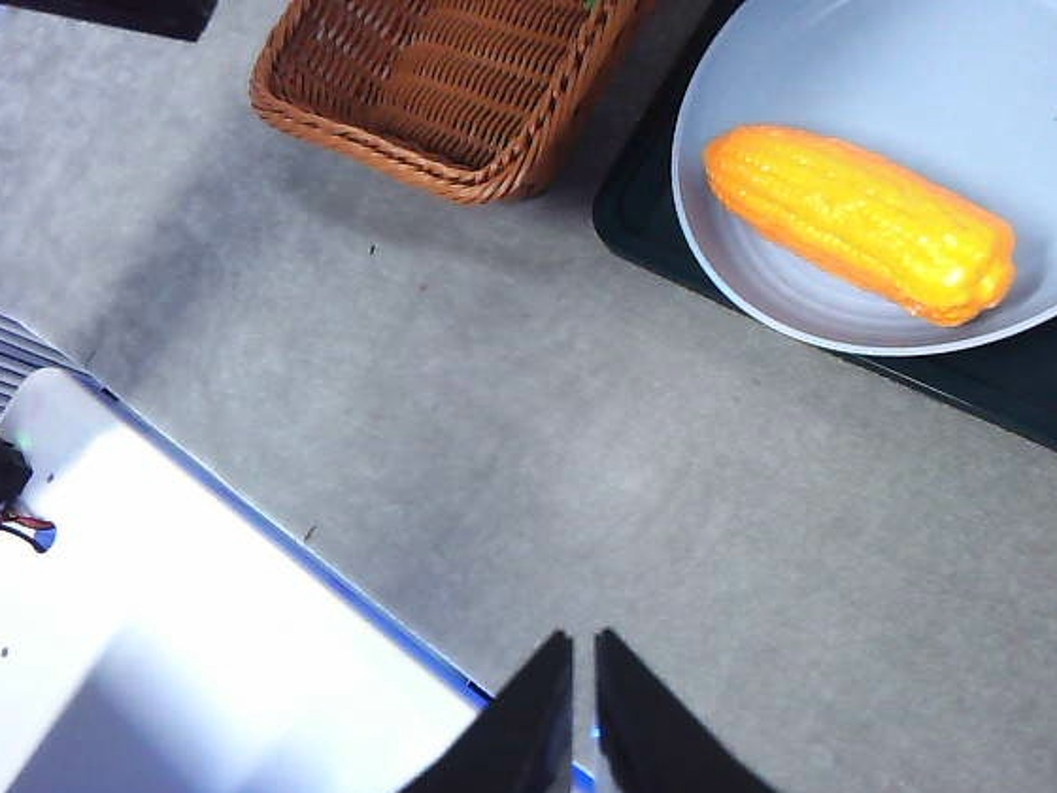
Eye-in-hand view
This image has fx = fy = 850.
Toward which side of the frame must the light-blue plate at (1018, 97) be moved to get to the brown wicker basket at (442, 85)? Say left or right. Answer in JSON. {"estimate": "left"}
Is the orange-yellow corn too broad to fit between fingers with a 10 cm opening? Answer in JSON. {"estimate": false}
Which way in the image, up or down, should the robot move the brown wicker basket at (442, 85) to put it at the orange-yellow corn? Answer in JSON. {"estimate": "down"}
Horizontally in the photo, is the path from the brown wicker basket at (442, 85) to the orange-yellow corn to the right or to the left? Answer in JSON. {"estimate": "right"}
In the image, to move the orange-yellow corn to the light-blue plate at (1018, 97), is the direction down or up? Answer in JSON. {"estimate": "up"}
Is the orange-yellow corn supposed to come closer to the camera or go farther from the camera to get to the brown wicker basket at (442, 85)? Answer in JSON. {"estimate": "farther"}
